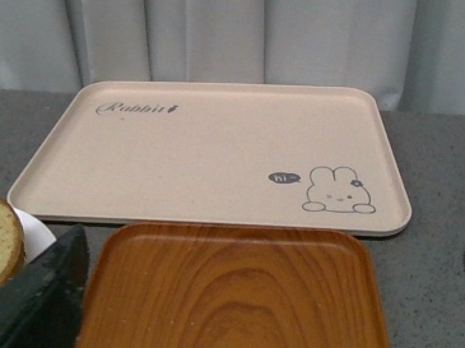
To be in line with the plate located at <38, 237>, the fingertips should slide 16 centimeters to the left.
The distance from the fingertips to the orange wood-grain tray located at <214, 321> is 30 centimeters.
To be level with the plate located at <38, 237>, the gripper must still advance 23 centimeters.
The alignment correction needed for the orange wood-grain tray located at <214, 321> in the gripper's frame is 2 centimeters to the left and 24 centimeters down.
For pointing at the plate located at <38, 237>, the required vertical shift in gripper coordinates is down.
